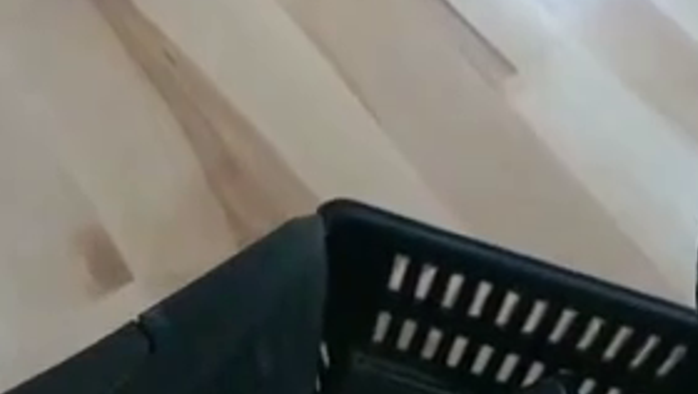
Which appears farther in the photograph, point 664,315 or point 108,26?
point 108,26

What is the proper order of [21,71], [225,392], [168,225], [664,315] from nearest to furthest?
1. [225,392]
2. [664,315]
3. [168,225]
4. [21,71]

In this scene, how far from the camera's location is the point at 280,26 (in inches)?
11.26

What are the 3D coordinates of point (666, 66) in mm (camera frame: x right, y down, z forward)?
(119, -49, 291)

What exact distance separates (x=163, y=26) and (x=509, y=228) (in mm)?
135

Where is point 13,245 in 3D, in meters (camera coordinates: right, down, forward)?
(-0.090, 0.012, 0.236)

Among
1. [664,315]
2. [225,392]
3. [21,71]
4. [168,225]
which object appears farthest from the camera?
[21,71]

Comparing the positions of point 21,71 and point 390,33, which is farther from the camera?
point 390,33

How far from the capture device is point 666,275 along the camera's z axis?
0.799 feet

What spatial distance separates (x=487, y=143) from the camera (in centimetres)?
26.7

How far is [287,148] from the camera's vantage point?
0.852 ft

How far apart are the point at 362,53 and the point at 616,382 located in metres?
0.143

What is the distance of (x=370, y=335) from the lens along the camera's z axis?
21.1 centimetres

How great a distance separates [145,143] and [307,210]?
0.178 feet

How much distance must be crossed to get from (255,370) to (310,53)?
0.691 ft

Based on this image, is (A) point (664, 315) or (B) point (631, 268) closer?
(A) point (664, 315)

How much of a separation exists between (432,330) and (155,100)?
0.120 metres

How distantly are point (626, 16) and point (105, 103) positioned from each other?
19.2 cm

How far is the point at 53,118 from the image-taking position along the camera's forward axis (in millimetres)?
259

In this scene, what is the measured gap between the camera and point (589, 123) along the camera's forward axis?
274 mm

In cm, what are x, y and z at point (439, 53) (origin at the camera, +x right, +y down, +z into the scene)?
(3.3, -5.1, 28.6)

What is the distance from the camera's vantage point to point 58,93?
0.865ft

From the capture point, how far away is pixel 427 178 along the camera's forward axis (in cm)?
25.8
